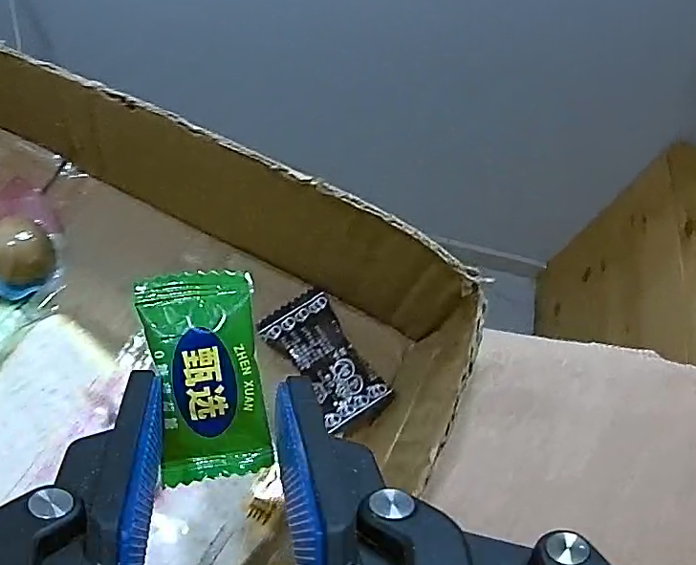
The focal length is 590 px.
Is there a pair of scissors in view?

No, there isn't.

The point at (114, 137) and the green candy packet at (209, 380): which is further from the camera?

point at (114, 137)

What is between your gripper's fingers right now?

A green wrapped packet with a blue oval label is between my gripper's fingers.

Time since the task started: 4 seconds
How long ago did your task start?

My task started 4 seconds ago.

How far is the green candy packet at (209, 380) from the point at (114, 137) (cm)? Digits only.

13

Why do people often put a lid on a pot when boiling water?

A lid keeps the heat in, so the water boils faster.

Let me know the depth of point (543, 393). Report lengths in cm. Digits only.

24

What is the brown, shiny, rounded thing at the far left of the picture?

It looks like a round brown item in clear plastic wrapping, possibly a lollipop or candy.

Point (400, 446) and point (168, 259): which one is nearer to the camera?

point (400, 446)

